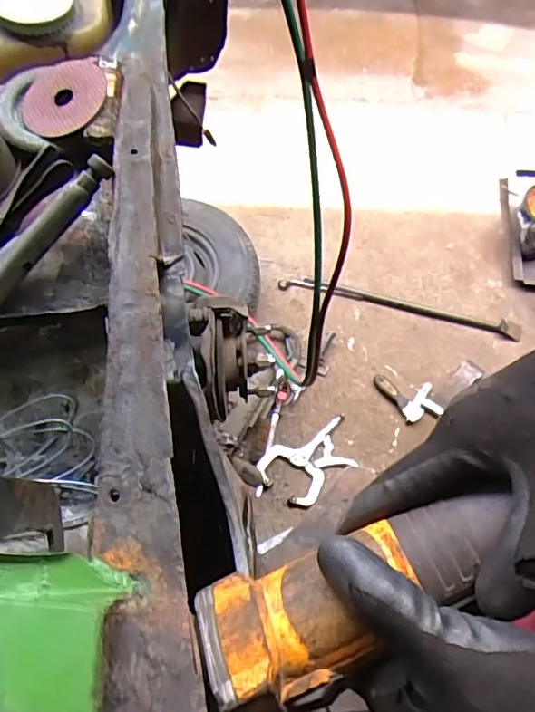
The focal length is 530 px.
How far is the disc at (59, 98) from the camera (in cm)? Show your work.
Opposite edges: (22, 99), (106, 99)
Real span: about 6.3 cm
Apparent span = 106 - 22 = 84 px
Distance = focal length * real span / apparent span = 530 * 6.3 / 84 = 39.8 cm
